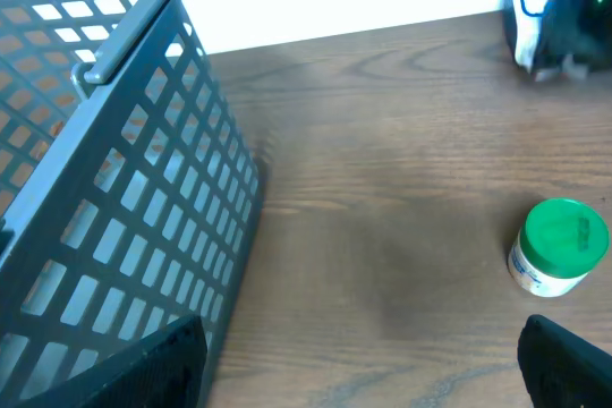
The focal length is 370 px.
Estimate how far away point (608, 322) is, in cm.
34.4
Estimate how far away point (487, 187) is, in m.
0.434
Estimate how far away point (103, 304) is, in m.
0.219
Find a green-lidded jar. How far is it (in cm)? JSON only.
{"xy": [559, 249], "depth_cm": 29.6}
